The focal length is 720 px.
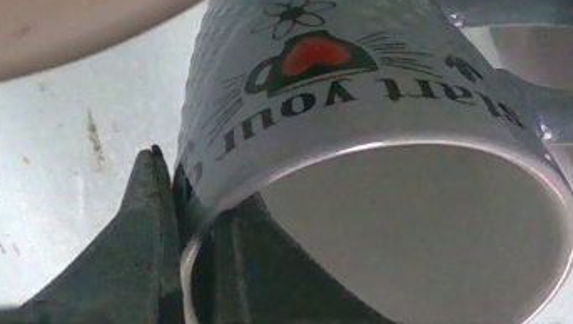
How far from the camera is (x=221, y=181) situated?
10.9cm

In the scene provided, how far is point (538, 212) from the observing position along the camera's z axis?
135 millimetres

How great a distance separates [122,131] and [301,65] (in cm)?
11.8

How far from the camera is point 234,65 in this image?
12.6 cm

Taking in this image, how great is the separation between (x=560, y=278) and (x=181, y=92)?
12.0 centimetres

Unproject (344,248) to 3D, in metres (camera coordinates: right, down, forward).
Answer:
(0.011, 0.017, 0.153)

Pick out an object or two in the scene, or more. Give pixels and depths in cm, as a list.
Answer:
- printed cup (381, 137): 10.5 cm

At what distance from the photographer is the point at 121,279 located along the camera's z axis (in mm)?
85

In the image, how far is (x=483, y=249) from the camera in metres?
0.15

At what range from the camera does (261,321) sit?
2.82 inches

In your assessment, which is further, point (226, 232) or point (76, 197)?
point (76, 197)

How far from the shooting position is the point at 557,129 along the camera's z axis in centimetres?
13.1

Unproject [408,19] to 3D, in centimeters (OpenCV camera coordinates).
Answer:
(2.1, -2.5, 12.7)

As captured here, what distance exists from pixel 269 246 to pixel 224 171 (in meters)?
0.02

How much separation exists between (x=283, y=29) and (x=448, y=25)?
0.03 metres

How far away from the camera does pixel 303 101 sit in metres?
0.11

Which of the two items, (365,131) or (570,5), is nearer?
(365,131)

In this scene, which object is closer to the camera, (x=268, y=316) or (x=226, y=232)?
(x=268, y=316)
